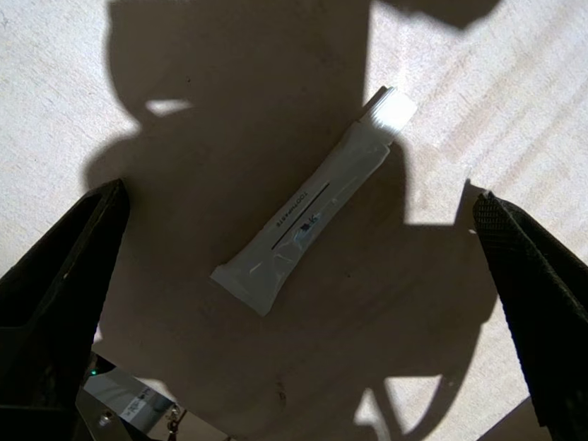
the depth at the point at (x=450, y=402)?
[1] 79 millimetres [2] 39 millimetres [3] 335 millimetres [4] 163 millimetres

4

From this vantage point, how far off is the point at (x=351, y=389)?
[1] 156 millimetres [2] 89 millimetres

1

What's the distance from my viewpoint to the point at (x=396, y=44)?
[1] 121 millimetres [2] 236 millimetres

1

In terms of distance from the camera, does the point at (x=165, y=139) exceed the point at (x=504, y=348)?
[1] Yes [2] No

2

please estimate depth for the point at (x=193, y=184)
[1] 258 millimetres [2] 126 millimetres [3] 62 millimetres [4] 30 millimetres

2

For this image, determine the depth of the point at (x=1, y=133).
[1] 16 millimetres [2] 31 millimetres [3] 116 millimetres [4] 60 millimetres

3

